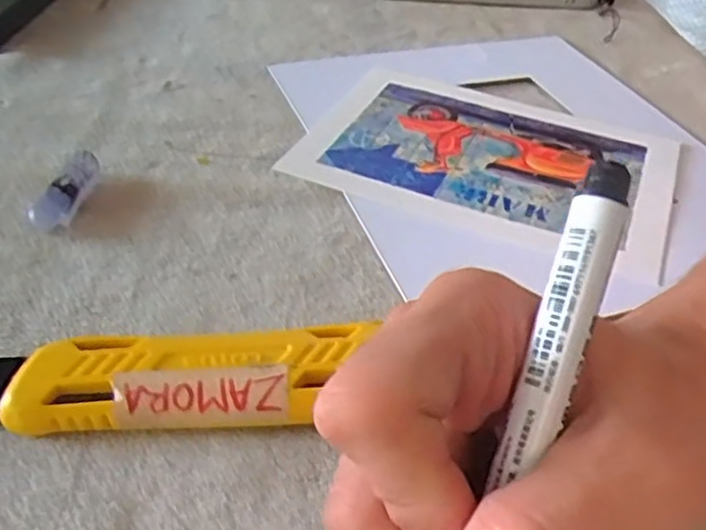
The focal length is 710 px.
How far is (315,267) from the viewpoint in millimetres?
270

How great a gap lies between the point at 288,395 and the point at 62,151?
17.8cm

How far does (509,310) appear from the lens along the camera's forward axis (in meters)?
0.148

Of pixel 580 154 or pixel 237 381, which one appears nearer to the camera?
pixel 237 381

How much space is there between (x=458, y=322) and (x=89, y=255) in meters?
0.176

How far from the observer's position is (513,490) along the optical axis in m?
0.126

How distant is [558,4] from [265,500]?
42.1 cm

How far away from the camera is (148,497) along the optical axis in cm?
19.4

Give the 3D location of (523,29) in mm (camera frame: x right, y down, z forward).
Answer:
(113, -157, 471)

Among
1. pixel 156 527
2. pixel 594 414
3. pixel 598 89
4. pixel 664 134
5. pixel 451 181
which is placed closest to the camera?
pixel 594 414

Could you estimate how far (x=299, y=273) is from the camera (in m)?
0.266

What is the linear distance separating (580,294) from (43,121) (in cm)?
28.3

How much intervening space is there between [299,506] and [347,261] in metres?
0.104

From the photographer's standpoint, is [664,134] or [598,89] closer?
[664,134]

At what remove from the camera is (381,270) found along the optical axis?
0.889ft

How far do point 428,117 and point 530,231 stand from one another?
9.8 cm

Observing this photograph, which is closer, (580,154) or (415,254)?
(415,254)

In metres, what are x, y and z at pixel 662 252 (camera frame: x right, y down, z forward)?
(0.122, -0.005, 0.280)

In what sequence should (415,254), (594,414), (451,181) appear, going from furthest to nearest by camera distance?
(451,181)
(415,254)
(594,414)

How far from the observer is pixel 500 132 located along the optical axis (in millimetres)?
348

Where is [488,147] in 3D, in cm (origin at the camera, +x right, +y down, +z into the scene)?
(6.4, -5.6, 33.6)

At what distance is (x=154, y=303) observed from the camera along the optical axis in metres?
0.251

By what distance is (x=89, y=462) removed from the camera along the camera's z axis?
0.201 metres
